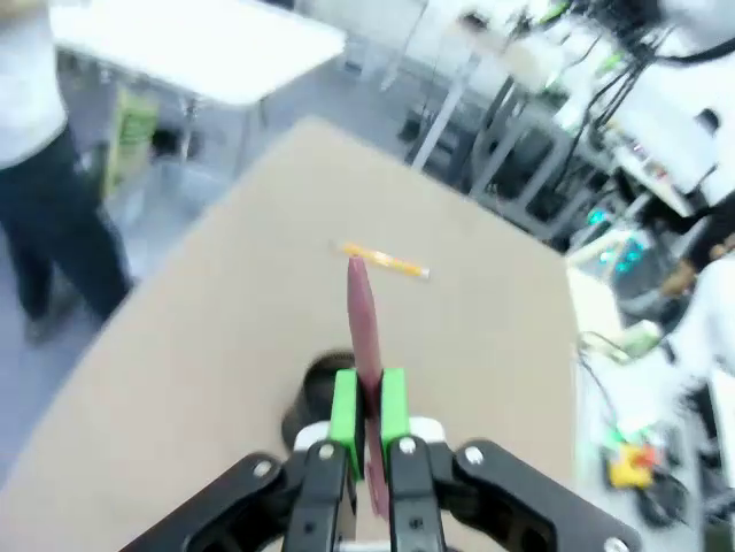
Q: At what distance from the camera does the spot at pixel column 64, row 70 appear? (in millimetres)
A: That's 2006 millimetres.
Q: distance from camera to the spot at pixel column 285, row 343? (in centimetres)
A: The spot at pixel column 285, row 343 sits about 46.3 centimetres away.
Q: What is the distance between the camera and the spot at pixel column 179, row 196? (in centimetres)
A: Looks like 174.0 centimetres.
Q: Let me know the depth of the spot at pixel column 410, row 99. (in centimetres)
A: Looks like 335.2 centimetres.
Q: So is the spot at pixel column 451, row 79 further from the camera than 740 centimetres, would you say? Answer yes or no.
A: No.
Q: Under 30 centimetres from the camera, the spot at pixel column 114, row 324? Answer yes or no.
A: No.
